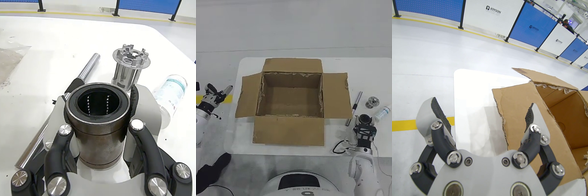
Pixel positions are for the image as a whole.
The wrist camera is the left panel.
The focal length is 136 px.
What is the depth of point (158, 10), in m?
2.941
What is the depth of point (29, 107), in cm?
17.7
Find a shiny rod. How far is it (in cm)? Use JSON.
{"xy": [86, 68], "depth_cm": 24.0}
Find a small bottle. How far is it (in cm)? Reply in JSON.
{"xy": [170, 93], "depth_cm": 17.5}
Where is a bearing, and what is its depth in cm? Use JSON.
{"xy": [98, 130], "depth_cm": 9.0}
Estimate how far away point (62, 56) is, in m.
0.273
